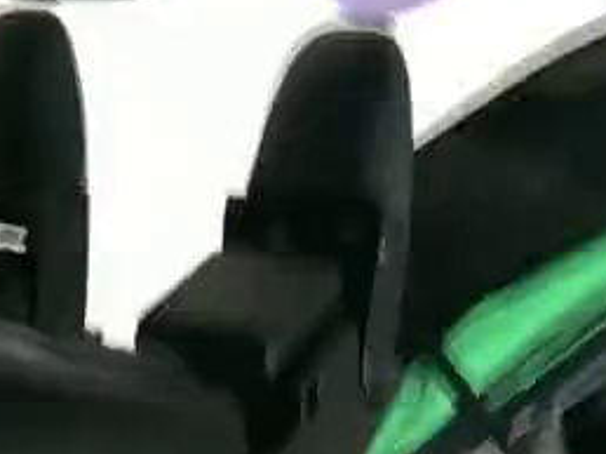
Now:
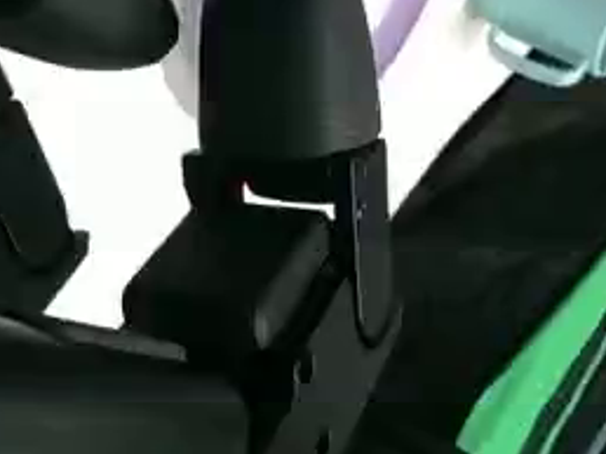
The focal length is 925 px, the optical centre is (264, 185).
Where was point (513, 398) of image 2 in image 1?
[510, 319]
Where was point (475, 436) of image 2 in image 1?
[465, 343]
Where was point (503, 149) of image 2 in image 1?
[588, 76]
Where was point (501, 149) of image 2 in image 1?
[585, 76]
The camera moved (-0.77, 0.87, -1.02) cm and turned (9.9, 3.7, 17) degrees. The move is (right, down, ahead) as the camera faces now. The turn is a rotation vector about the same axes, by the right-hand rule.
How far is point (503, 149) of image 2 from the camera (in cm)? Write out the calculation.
In image 1: (588, 76)
Lens distortion: small
With the camera's turn undone = (588, 76) rotated by (-9.9, -3.7, -17) degrees = (498, 156)
Parallax in y = 156 - 149 = 7 px, too small to triangulate
Depth ≈ 104.2 cm
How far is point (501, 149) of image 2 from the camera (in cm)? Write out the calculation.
In image 1: (585, 76)
Lens distortion: small
With the camera's turn undone = (585, 76) rotated by (-9.9, -3.7, -17) degrees = (495, 157)
Parallax in y = 157 - 149 = 8 px, too small to triangulate
Depth ≈ 104.3 cm
